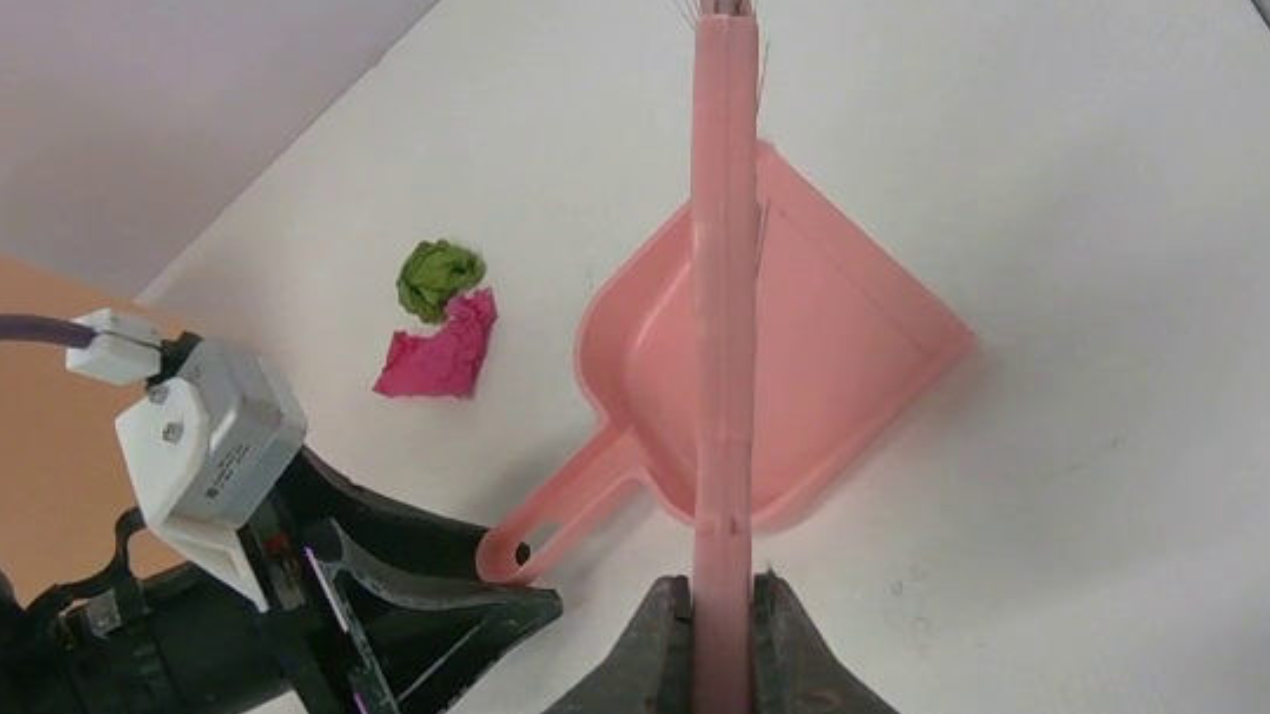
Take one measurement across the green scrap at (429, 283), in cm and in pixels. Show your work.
Real size ≈ 4.4 cm
Edges: (405, 309), (464, 247)
Size in pixels = √((464 − 405)² + (309 − 247)²) = 86 px
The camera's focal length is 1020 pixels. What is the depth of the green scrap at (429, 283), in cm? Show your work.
Distance from the camera = focal length × real size / size in pixels = 1020 × 4.4 / 86 = 52.2 cm
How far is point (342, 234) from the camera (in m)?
0.612
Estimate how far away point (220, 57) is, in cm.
60.1
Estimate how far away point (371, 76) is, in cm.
62.8
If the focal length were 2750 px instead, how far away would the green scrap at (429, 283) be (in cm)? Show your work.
Distance from the camera = focal length × real size / size in pixels = 2750 × 4.4 / 86 = 140.7 cm
